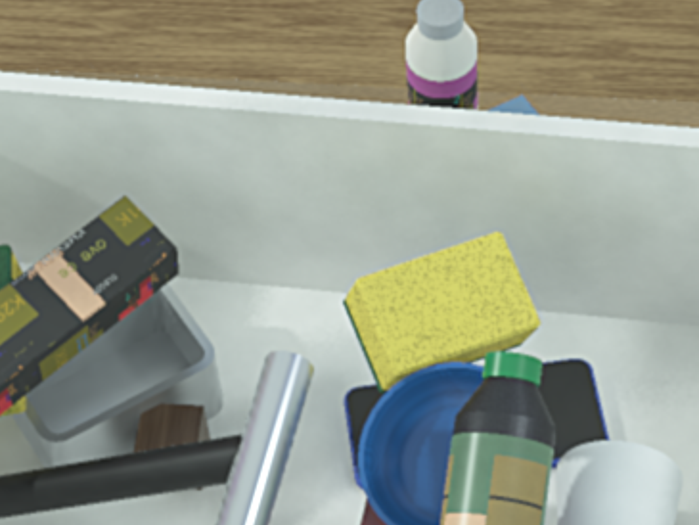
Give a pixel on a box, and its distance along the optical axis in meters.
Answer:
(16, 340), 1.219 meters

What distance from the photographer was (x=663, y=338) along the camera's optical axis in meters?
1.34

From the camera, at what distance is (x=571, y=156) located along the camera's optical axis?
124.1cm

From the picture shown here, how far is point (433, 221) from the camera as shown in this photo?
1.31 meters

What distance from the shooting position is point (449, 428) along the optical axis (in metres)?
1.18

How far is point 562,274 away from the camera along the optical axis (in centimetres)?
132.8

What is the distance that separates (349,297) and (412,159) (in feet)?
0.37

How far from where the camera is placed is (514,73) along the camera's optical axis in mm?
1760

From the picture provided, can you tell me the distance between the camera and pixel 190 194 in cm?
132.4

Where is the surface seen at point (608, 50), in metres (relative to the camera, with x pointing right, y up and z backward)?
(0.207, 0.169, -1.726)

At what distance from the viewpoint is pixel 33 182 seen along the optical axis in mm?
1340

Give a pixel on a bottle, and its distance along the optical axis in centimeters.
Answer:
(498, 476), 108.0 centimeters

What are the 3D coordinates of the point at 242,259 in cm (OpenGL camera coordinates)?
(-6.8, 0.2, -136.8)
